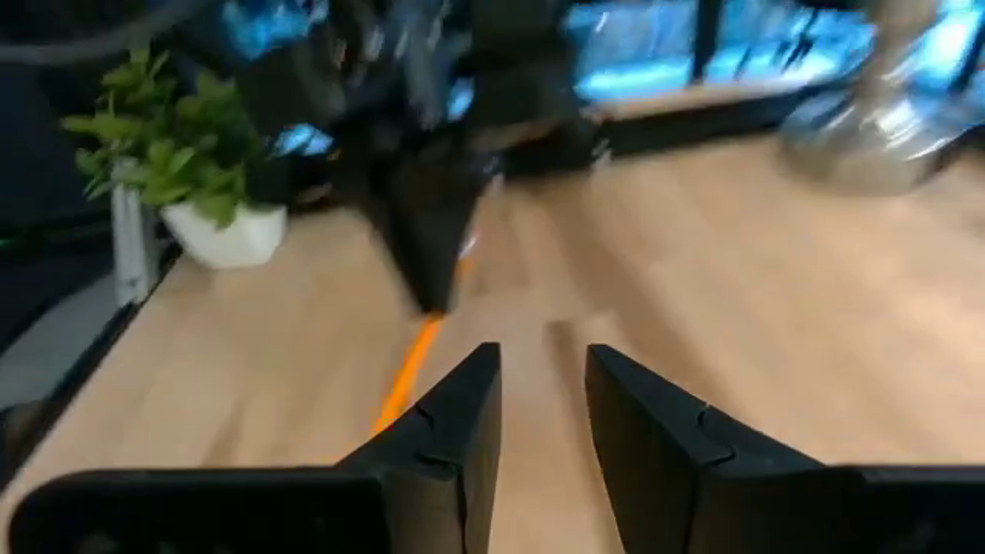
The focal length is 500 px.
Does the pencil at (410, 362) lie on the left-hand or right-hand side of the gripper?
left
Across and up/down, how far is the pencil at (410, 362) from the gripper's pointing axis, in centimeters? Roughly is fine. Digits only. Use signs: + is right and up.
(-7, -10)
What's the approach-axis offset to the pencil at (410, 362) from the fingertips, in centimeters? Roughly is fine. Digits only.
18
